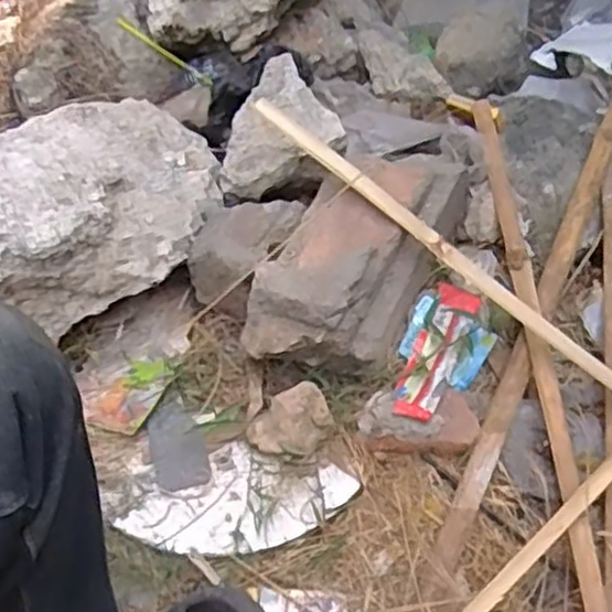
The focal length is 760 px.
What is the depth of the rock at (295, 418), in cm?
89.2
